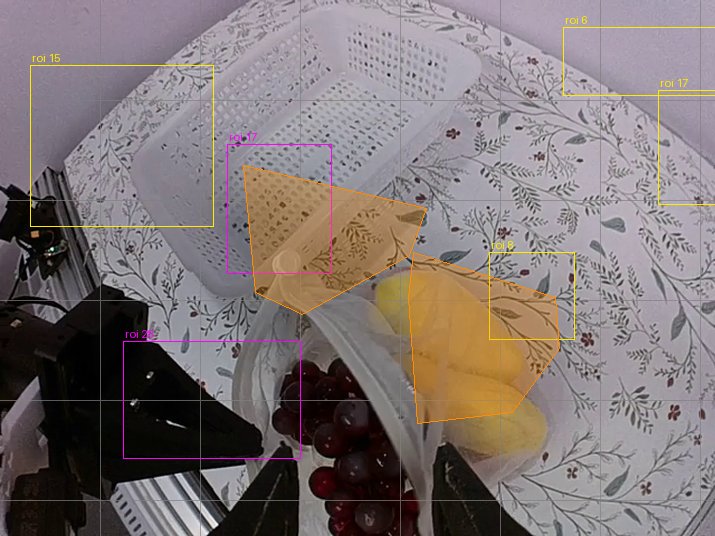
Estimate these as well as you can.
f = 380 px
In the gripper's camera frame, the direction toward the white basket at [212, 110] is up.
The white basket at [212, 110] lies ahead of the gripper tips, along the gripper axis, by 0.401 meters.
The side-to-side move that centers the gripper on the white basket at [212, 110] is 0.181 meters to the left.
